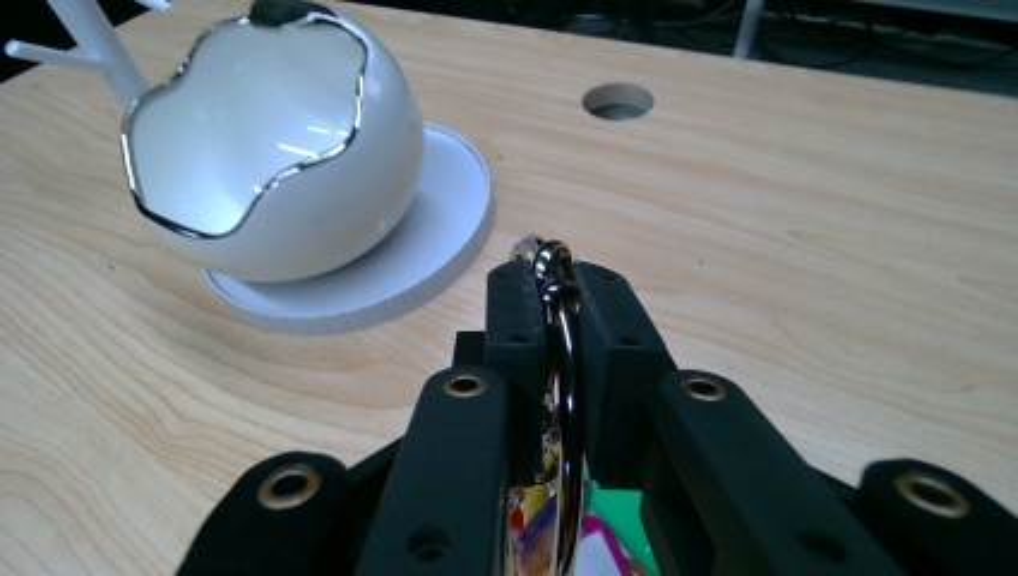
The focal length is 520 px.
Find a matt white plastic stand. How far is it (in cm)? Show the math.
Position in the image: (421, 246)
Opposite edges: (257, 325), (488, 174)
Size in pixels = sqrt((488 - 257)^2 + (325 - 174)^2) = 276 px
True size ≈ 14.8 cm
Depth = focal length * true size / size in pixels = 520 * 14.8 / 276 = 27.9 cm
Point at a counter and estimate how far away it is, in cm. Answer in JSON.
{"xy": [841, 226], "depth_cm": 27.1}
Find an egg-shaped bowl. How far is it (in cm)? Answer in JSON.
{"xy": [258, 150], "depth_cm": 28.6}
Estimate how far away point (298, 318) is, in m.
0.248
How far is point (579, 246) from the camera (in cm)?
28.0
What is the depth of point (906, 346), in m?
0.224
